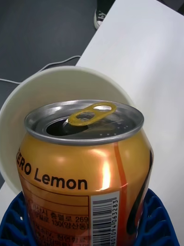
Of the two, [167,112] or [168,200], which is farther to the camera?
[167,112]

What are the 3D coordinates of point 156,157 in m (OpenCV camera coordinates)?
(0.181, 0.097, 0.514)

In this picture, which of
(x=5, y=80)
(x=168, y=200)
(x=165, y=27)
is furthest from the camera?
(x=5, y=80)

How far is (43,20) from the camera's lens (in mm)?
1400

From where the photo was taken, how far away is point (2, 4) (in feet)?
4.55

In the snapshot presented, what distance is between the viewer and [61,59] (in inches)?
53.24

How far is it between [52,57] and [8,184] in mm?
1261

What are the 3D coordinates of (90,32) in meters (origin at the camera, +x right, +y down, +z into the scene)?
(-0.013, -0.700, 1.431)

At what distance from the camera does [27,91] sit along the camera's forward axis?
27.7cm

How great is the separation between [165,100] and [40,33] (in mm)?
1185

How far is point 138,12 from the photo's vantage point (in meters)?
0.60

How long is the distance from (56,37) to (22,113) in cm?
126.6

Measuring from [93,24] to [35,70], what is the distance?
58.5 centimetres

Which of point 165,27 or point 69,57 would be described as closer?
point 165,27

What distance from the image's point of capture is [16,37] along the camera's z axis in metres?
1.35

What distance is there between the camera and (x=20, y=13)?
4.560 feet

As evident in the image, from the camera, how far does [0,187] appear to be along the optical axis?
1.13 metres

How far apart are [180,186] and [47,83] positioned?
449mm

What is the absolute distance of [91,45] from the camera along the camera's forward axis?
0.55m

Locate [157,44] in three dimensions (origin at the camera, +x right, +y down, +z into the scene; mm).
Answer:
(205, -247, 586)

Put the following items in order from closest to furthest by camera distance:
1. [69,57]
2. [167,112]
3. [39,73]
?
[39,73]
[167,112]
[69,57]

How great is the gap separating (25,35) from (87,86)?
4.233 feet

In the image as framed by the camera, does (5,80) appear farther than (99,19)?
No
